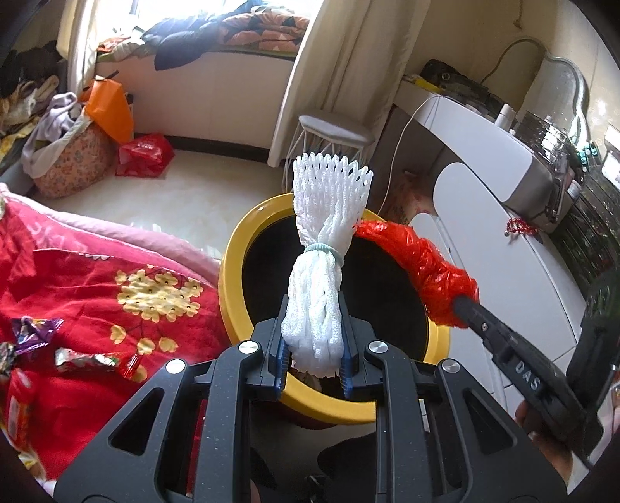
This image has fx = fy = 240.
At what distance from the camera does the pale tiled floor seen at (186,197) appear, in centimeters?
102.7 cm
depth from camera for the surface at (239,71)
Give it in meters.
0.955 m
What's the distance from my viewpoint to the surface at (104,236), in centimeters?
21.8 cm
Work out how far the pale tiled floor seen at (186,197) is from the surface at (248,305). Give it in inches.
40.5 in
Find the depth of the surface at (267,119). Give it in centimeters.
118.0 cm
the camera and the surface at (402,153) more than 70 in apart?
No
